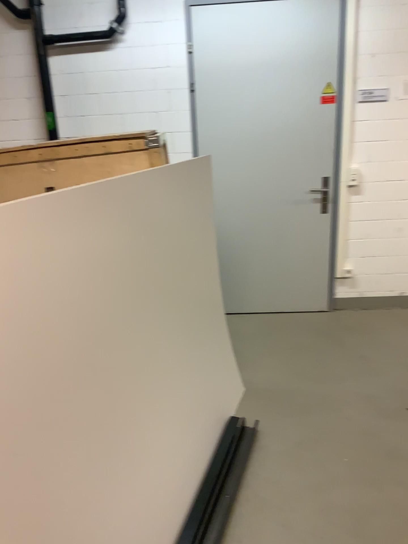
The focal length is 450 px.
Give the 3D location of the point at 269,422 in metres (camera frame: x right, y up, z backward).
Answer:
(0.35, -0.83, -2.38)

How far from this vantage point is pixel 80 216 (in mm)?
1406

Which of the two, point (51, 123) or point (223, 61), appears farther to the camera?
point (51, 123)

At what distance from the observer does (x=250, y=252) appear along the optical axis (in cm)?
362

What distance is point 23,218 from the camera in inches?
47.0

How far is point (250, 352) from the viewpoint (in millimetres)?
3125

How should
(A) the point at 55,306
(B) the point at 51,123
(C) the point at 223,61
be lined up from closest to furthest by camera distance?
(A) the point at 55,306, (C) the point at 223,61, (B) the point at 51,123

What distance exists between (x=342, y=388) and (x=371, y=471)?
66 cm

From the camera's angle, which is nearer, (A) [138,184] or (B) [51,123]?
(A) [138,184]

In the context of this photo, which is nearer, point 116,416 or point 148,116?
point 116,416

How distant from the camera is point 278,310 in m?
3.73

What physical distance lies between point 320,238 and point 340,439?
1722 millimetres

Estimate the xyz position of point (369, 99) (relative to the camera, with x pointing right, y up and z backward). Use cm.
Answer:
(120, 119, -324)

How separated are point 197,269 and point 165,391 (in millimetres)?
640

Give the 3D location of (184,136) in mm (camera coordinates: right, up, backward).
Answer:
(-137, 976, -3381)

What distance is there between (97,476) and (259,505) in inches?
31.6

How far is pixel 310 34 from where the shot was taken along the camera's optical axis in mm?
3123

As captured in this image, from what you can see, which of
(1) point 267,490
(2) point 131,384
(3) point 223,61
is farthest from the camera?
(3) point 223,61

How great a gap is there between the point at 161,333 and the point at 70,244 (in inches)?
26.5

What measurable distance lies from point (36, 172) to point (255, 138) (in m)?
1.90

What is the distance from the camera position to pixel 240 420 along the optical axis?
2385mm

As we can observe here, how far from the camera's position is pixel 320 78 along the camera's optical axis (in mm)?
3201

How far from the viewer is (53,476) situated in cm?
125
